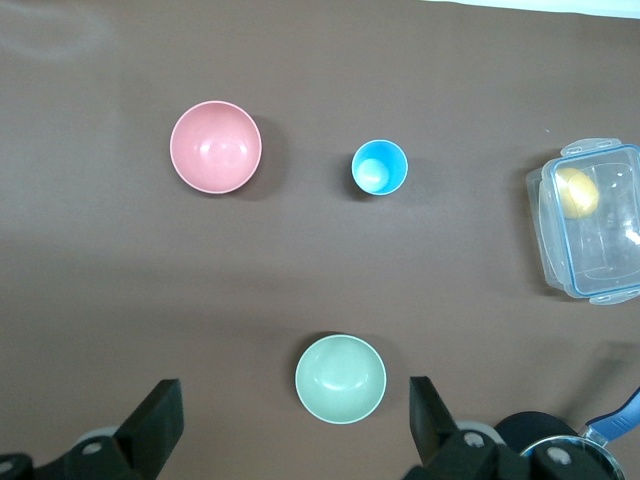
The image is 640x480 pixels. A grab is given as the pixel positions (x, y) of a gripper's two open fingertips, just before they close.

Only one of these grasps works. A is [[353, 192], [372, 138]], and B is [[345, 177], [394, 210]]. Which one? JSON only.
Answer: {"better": "A", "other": "slips"}

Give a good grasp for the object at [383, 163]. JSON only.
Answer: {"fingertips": [[350, 154], [408, 168]]}

